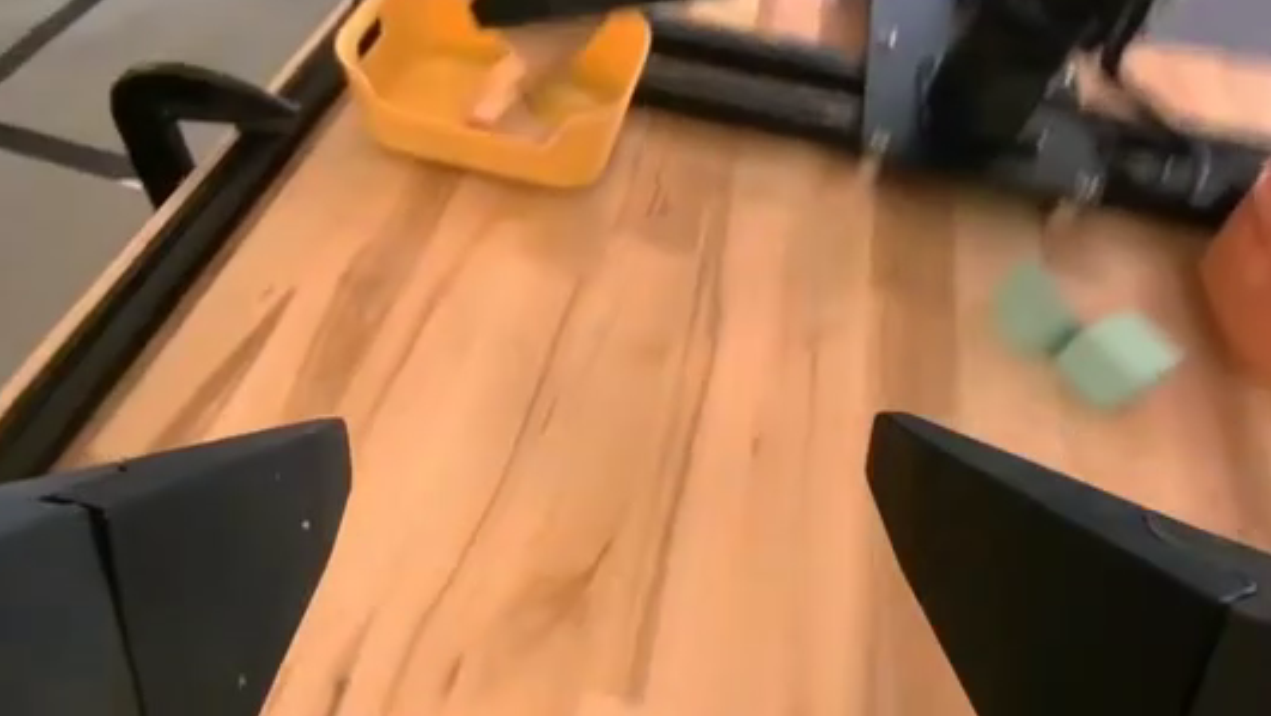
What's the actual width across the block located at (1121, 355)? roughly 42 millimetres
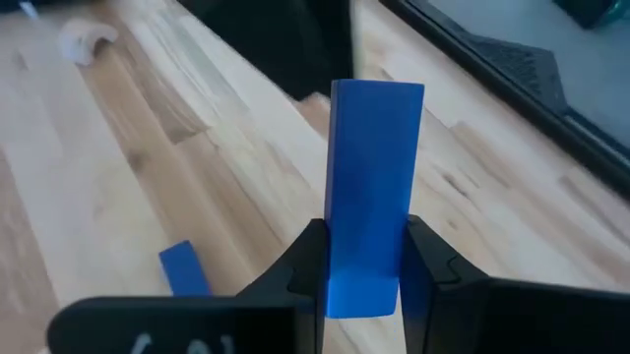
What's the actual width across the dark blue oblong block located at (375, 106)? roughly 24 millimetres
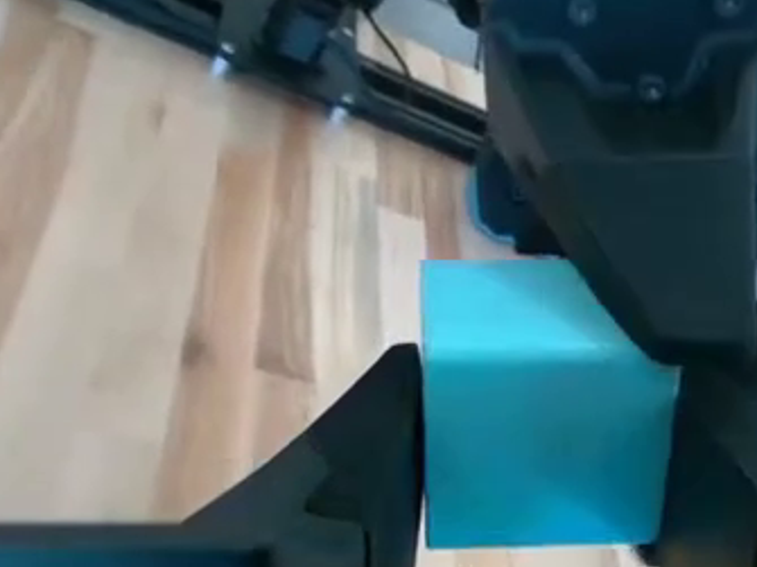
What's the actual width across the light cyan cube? roughly 31 millimetres
